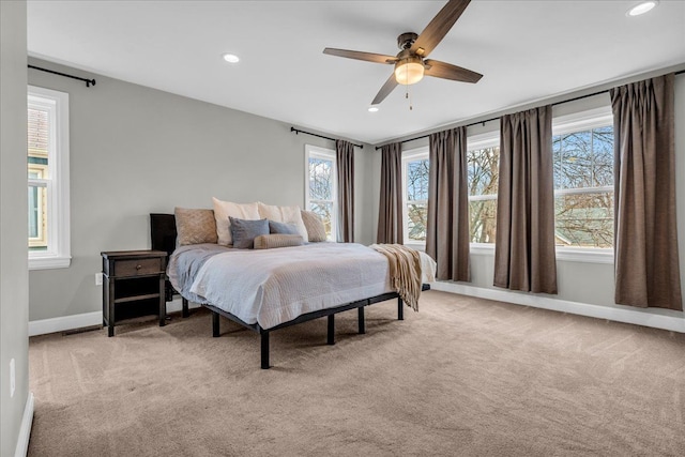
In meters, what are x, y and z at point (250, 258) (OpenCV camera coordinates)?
(-0.71, 0.23, 2.52)

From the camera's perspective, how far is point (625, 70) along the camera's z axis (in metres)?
3.21

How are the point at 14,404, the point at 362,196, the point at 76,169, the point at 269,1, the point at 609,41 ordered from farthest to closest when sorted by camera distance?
the point at 362,196, the point at 76,169, the point at 609,41, the point at 269,1, the point at 14,404

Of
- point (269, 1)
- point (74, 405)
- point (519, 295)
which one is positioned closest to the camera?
point (74, 405)

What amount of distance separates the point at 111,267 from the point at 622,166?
200 inches

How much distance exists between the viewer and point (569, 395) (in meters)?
1.91

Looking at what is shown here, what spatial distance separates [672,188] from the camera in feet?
10.2

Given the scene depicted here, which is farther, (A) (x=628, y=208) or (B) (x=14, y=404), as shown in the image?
(A) (x=628, y=208)

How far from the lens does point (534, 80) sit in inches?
136

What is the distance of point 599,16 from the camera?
2.35m

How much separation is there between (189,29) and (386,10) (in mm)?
1524

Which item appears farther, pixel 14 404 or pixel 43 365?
pixel 43 365

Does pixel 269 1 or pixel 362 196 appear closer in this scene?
pixel 269 1

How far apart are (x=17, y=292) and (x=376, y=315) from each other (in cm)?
288

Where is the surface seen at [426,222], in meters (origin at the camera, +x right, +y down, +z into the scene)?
(1.40, -0.11, 5.39)

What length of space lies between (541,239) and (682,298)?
1297mm

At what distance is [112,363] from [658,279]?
4.89 m

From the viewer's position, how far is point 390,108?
4281 millimetres

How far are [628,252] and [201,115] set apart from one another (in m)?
5.02

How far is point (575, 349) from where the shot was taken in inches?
104

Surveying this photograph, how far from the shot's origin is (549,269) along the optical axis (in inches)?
152

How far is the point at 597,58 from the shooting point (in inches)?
117

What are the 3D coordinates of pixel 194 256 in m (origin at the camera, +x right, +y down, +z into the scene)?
(-1.39, 0.26, 3.03)
